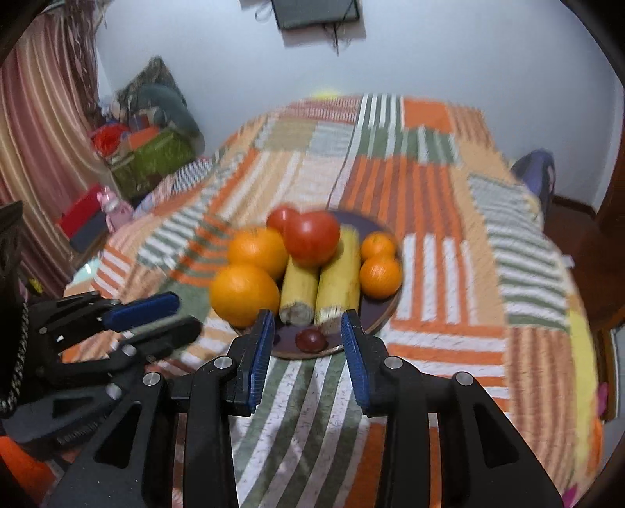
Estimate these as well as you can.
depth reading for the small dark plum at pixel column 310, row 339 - 18.3 centimetres
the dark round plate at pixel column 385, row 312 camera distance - 19.1 centimetres
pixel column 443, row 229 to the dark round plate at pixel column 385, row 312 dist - 14.4 centimetres
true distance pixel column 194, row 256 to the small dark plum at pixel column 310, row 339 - 22.5 centimetres
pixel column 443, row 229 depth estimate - 25.5 centimetres
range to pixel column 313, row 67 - 94.6 centimetres
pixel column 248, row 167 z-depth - 42.5 centimetres
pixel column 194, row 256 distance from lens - 32.1 centimetres
